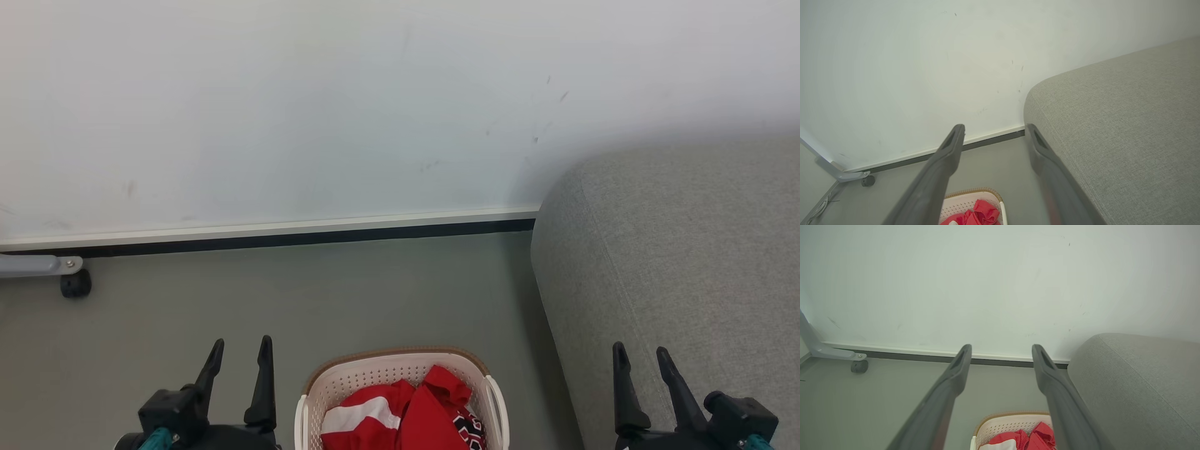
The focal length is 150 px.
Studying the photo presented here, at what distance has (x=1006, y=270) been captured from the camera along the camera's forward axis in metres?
0.539

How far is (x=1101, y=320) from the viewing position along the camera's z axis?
70.3 centimetres

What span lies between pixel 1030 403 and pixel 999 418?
10.00 inches

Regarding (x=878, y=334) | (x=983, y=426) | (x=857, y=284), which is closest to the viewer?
(x=983, y=426)

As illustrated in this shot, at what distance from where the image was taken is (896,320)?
591mm

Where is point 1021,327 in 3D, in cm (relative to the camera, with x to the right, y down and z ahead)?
(9.2, -7.4, 67.8)

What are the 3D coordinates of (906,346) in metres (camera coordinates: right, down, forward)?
(-0.420, 0.014, 0.661)

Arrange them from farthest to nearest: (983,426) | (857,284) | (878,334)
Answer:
1. (878,334)
2. (857,284)
3. (983,426)

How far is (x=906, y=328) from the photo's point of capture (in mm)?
614

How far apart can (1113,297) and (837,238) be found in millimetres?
1024

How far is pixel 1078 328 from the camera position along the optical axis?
715 mm

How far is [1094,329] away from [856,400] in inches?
40.50

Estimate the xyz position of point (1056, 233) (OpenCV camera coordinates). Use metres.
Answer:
(0.185, -0.366, 0.493)

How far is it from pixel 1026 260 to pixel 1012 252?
0.058 metres

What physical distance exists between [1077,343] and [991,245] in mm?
596

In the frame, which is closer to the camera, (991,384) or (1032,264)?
(1032,264)

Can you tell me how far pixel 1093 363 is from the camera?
552 mm

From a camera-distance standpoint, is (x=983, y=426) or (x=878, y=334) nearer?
(x=983, y=426)

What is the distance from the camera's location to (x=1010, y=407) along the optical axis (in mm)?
620

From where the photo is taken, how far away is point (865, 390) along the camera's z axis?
1.783ft

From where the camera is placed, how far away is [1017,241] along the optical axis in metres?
0.493

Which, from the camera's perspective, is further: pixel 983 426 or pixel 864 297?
pixel 864 297

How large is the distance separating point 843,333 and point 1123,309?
122.4 centimetres
